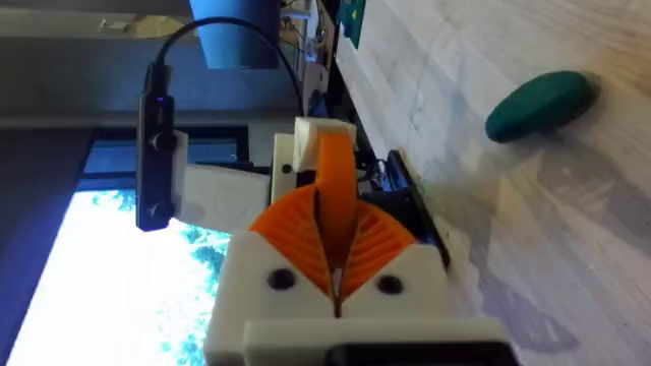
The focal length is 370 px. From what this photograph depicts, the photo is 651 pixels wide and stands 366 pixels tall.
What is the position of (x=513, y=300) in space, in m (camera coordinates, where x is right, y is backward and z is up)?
(0.155, -0.314, -0.104)

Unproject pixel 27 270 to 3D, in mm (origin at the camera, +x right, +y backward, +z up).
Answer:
(-2191, -2692, -681)

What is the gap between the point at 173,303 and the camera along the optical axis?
2756 mm

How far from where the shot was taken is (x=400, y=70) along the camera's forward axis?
1.746ft

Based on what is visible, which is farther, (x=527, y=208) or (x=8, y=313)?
(x=8, y=313)

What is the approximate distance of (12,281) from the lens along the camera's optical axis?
262.3 centimetres

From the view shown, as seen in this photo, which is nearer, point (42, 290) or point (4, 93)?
point (42, 290)

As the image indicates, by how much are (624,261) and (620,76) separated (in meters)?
0.108

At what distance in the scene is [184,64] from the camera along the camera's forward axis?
143.46 inches

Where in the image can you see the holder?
(237, 35)

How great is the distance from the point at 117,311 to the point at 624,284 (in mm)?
3112

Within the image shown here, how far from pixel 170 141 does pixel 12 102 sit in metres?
4.461

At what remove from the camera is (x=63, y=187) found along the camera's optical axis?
3.193 meters

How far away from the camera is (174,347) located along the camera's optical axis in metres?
2.595

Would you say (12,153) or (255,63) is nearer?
(255,63)

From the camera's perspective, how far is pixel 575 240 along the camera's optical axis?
25.0cm

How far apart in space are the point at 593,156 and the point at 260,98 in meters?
3.962

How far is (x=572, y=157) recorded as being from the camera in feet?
0.817
